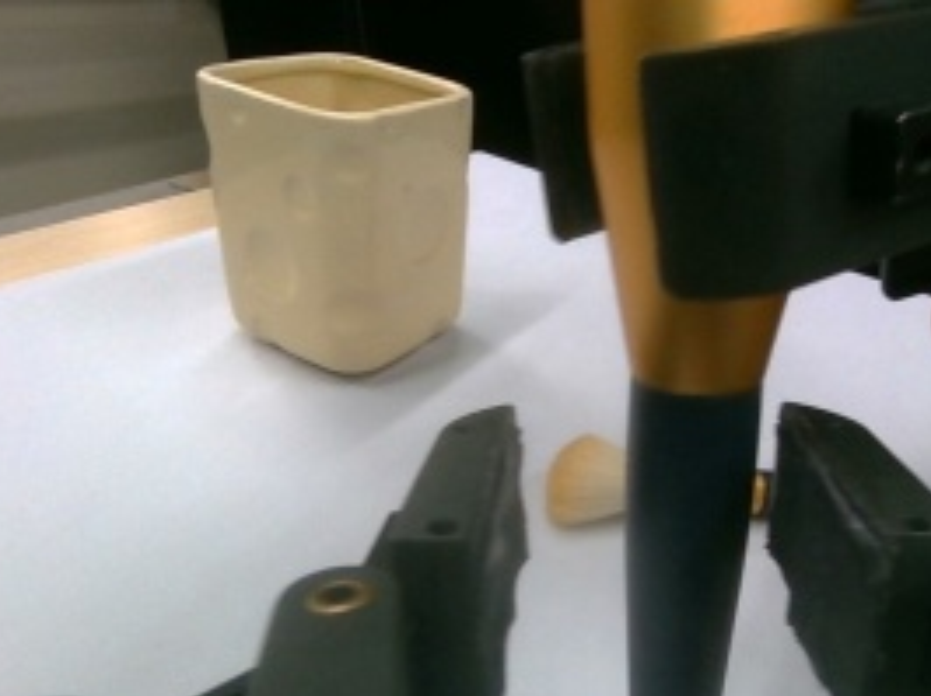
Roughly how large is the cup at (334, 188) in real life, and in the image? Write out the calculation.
True size ≈ 13.6 cm
Endpoints: (334, 54), (334, 368)
Size in pixels = 368 − 54 = 314 px
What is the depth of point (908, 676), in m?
0.074
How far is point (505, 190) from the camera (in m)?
0.530
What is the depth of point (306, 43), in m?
1.096
